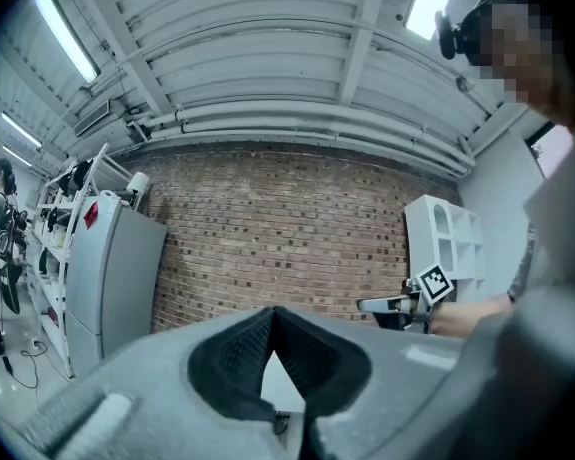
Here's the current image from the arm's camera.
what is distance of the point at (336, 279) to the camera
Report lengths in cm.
around 109.6 cm

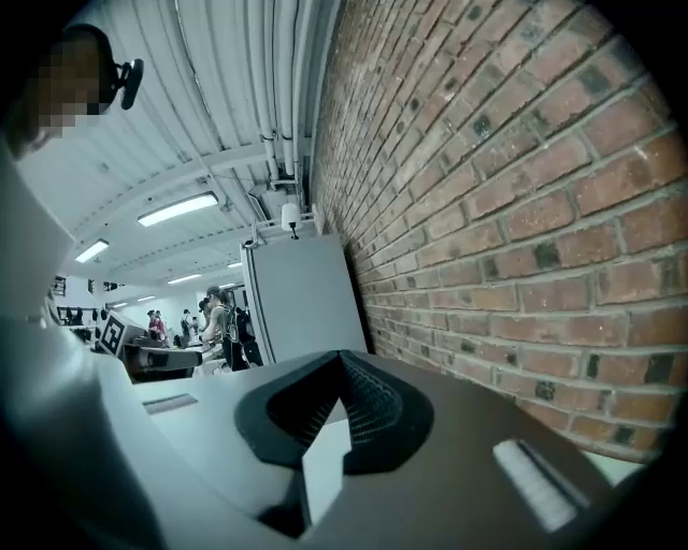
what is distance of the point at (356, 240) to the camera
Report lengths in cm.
around 87.1 cm

